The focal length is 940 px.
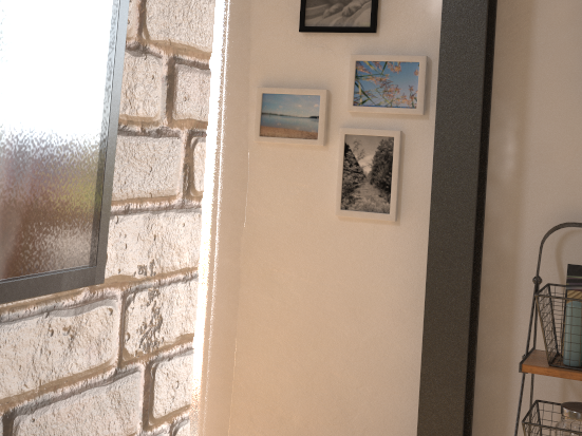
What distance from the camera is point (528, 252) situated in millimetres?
2801

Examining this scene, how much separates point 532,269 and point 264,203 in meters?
0.89

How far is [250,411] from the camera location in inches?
125

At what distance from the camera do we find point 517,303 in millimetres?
2823

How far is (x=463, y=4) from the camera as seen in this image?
8.72 feet

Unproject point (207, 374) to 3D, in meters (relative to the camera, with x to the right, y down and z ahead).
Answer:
(-0.28, 0.52, 3.16)

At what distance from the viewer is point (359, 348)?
3.03 metres

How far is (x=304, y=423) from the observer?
3113 millimetres

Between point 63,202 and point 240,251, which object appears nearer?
point 63,202

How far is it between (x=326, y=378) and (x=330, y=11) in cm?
119

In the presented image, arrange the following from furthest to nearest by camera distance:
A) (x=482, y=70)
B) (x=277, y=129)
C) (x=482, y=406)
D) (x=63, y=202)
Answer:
(x=277, y=129)
(x=482, y=406)
(x=482, y=70)
(x=63, y=202)

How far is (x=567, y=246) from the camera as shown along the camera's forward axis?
2.76 m

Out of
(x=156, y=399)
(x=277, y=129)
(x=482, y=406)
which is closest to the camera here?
(x=156, y=399)

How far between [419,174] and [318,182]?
0.34 metres

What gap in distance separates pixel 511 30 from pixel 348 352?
44.4 inches

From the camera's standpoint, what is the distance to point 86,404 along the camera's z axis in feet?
2.60

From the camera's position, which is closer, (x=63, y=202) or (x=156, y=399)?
(x=63, y=202)

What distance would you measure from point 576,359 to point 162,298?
180 cm

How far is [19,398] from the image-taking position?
2.33ft

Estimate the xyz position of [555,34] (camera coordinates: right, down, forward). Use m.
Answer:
(0.78, -0.54, 2.73)

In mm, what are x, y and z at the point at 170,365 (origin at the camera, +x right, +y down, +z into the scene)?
(-117, 142, 918)

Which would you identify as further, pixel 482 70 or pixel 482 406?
pixel 482 406

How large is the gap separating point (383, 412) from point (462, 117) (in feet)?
3.19
